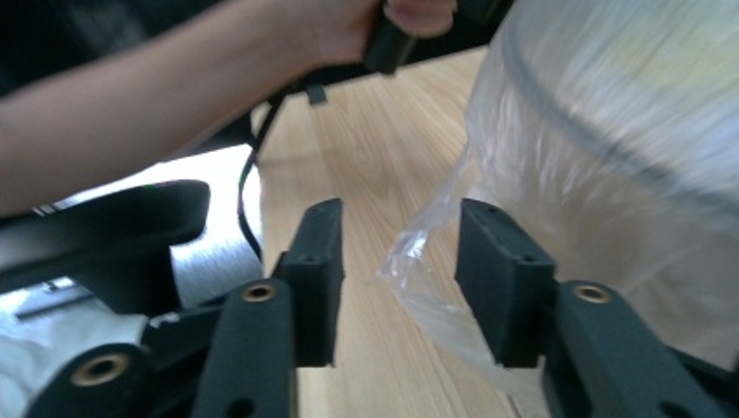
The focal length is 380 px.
the spot at pixel <171, 98>/the spot at pixel <159, 293> closer to camera: The spot at pixel <171, 98>
farthest of the bag at pixel <419, 253> and the spot at pixel <168, 296>: The spot at pixel <168, 296>
Euclidean the spot at pixel <171, 98>–the bag at pixel <419, 253>: 7.5 inches
